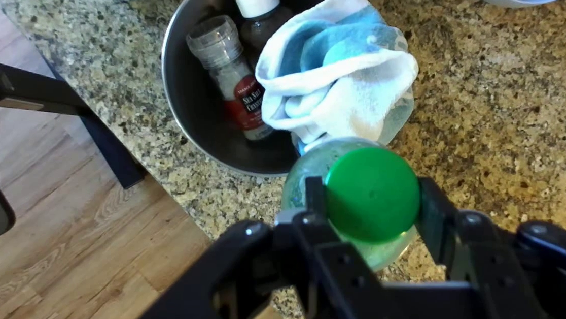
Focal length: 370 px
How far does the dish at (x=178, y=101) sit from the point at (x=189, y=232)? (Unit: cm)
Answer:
The straight-line distance between the point at (x=189, y=232) and the dish at (x=178, y=101) is 111.9 cm.
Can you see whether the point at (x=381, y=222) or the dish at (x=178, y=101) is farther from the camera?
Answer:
Given the point at (x=381, y=222) and the dish at (x=178, y=101), the farther one from the lens is the dish at (x=178, y=101).
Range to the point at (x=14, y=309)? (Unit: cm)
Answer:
The distance between the camera and the point at (x=14, y=309) comes out to 134.9 cm.
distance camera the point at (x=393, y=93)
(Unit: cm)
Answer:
The z-distance from the camera to the point at (x=393, y=93) is 30.2 cm.
